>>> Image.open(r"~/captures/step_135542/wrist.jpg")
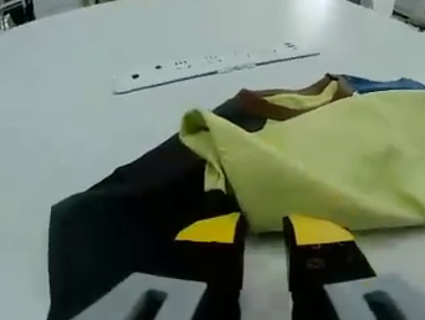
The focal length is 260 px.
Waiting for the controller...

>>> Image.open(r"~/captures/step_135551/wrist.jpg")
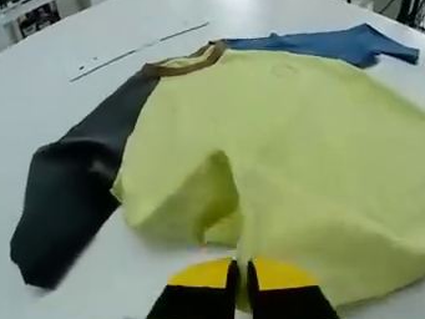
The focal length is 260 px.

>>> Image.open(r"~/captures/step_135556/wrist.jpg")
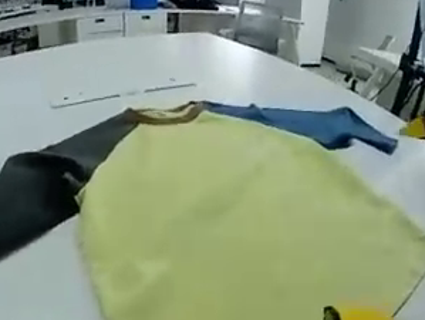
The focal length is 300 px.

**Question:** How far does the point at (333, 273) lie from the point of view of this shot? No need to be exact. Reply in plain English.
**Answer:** The camera is separated from the point at (333, 273) by 244mm.

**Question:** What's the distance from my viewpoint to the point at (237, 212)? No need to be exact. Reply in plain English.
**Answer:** The point at (237, 212) sits 295mm from the camera.

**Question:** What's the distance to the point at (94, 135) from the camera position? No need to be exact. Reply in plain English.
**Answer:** The point at (94, 135) is at a depth of 388mm.

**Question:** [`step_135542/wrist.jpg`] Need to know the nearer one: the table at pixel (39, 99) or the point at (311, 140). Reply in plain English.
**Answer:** Between the table at pixel (39, 99) and the point at (311, 140), the one closer to the camera is the point at (311, 140).

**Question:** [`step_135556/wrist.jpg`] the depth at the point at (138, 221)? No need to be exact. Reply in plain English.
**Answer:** The photo places the point at (138, 221) at a depth of 266mm.

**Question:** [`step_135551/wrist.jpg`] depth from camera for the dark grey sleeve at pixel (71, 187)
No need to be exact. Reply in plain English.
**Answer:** The estimated depth of the dark grey sleeve at pixel (71, 187) from the camera is 213mm.

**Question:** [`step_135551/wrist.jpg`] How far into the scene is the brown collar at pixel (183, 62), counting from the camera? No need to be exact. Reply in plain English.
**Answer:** The z-distance from the camera to the brown collar at pixel (183, 62) is 355mm.

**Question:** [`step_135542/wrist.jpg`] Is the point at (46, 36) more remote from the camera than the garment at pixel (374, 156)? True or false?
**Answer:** True

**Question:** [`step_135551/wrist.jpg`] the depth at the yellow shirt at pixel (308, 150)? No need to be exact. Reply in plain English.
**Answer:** The yellow shirt at pixel (308, 150) lies at roughly 232mm from the camera.

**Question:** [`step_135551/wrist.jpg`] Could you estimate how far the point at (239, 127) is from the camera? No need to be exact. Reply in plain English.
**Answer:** The estimated depth of the point at (239, 127) from the camera is 259mm.

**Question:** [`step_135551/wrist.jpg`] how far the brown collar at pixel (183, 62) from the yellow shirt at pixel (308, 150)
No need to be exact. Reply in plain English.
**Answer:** A string stretched from the brown collar at pixel (183, 62) to the yellow shirt at pixel (308, 150) would measure 220mm.

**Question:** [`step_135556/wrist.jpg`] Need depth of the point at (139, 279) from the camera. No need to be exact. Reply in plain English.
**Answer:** The point at (139, 279) sits 214mm from the camera.

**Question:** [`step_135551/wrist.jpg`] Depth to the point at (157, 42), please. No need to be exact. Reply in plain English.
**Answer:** The photo places the point at (157, 42) at a depth of 439mm.

